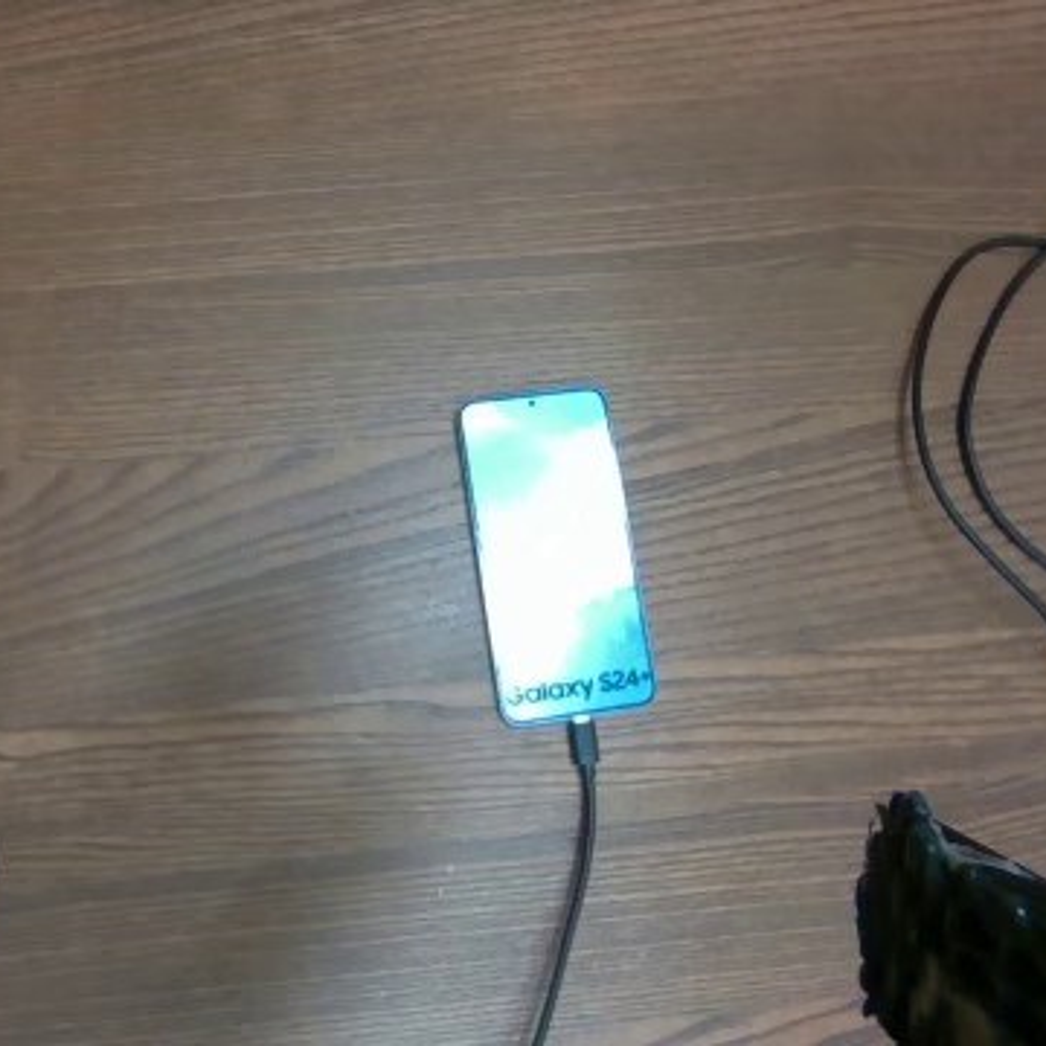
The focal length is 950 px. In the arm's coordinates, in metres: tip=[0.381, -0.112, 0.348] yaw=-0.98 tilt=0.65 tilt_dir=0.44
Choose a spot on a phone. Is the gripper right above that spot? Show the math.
Phone: pixel (547, 498)
Spot straight below the gripper: (343, 733)
Error right in the picture ≈ 0.096 m
Error up in the picture ≈ 0.113 m
Picture right, in the arm's axes = (cos(yaw), sin(yaw)) = (cos(-0.98), sin(-0.98)) = (0.557, -0.830)
Picture up, in the arm's axes = (-sin(yaw), cos(yaw)) = (0.830, 0.557)
Move = error right * picture right + error up * picture up = 0.096 * (0.557, -0.830) + 0.113 * (0.830, 0.557) = (0.147, -0.017) m
New position = tip + move = (0.381, -0.112) + (0.147, -0.017) = (0.528, -0.129) m
Distance to move = sqrt(0.147^2 + (-0.017)^2) = 0.148 m
Lined up (within 0.02 m)? 0.148 >= 0.02, so no
